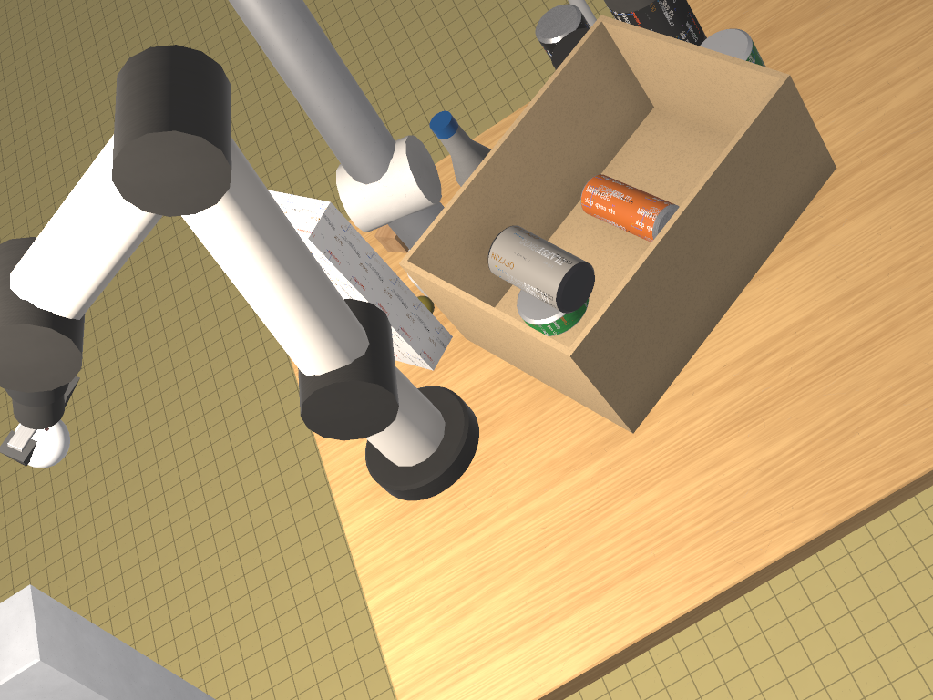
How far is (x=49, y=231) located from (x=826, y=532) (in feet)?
2.744

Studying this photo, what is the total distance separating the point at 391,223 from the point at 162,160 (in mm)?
562

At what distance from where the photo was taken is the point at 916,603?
2438 mm

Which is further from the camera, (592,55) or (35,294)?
(592,55)

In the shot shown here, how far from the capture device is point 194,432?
3.439 m

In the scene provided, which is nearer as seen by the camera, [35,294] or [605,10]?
[35,294]

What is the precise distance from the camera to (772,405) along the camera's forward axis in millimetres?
1726

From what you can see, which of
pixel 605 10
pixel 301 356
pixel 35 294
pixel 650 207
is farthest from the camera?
pixel 605 10

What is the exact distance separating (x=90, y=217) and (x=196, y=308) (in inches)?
85.29

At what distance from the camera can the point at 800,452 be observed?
1.677 metres

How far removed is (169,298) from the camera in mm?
3729

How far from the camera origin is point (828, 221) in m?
1.822

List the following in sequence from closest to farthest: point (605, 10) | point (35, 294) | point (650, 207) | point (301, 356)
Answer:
1. point (35, 294)
2. point (301, 356)
3. point (650, 207)
4. point (605, 10)

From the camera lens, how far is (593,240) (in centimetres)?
198.0

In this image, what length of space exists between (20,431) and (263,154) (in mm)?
2162

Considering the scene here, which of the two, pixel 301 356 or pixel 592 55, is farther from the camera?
pixel 592 55

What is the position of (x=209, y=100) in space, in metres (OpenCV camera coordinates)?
(-0.238, -0.231, 1.463)

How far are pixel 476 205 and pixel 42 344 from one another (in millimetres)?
572

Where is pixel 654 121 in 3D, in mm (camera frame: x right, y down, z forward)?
(243, -294, 2040)

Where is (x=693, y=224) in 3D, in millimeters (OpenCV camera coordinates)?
(248, -137, 1726)

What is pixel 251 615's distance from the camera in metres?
3.078

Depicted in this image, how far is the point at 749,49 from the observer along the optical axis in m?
1.877

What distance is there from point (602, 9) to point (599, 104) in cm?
161.6
